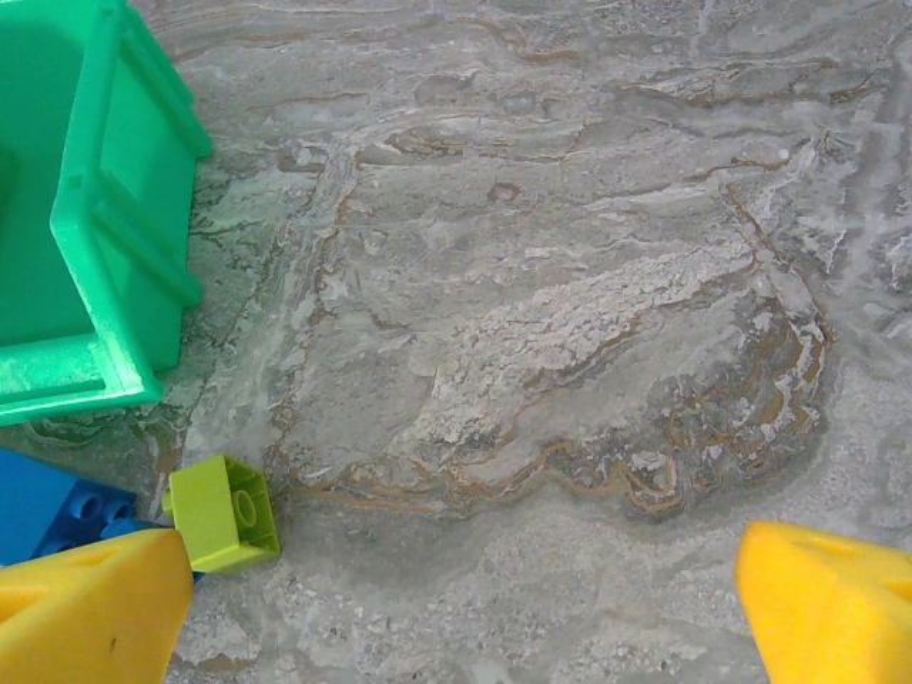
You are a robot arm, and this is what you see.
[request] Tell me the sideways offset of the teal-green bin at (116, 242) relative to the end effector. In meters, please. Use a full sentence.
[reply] The horizontal offset in the image from the tool tip to the teal-green bin at (116, 242) is 0.118 meters to the left.
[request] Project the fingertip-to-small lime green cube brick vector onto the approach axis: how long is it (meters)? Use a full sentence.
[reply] For the fingertips to be even with the small lime green cube brick, the arm must advance 0.065 meters.
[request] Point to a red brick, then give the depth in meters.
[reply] The camera can't see the red brick from here.
